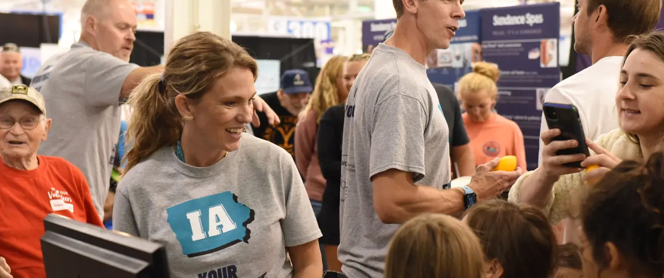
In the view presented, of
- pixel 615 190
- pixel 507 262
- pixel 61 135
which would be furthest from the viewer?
pixel 61 135

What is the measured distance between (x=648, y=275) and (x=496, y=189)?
991 millimetres

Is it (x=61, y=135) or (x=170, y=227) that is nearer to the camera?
(x=170, y=227)

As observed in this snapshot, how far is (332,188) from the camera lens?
4.15 metres

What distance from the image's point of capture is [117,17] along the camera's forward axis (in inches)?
144

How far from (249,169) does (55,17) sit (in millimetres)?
10789

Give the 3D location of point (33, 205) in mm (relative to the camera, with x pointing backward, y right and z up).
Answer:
(-2611, -1112, -250)

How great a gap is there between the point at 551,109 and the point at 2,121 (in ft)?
7.22

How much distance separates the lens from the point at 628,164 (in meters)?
1.26

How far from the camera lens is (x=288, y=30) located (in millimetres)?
15568

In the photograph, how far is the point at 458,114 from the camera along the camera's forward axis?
12.4 feet

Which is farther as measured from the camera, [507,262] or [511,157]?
[511,157]

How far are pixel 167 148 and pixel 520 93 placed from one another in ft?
16.6

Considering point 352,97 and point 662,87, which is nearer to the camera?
point 662,87

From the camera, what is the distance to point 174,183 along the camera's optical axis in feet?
6.10

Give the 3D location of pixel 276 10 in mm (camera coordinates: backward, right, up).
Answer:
(-23271, -1848, 4315)

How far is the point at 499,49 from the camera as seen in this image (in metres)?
6.64

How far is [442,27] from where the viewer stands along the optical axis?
2.23m

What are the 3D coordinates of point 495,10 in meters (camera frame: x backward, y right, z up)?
(-6.62, 1.57, 1.23)

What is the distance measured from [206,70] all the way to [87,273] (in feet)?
2.44

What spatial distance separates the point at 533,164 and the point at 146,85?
16.0ft

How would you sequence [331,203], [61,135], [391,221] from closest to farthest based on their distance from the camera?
[391,221] → [61,135] → [331,203]

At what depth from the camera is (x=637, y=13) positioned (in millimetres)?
2297
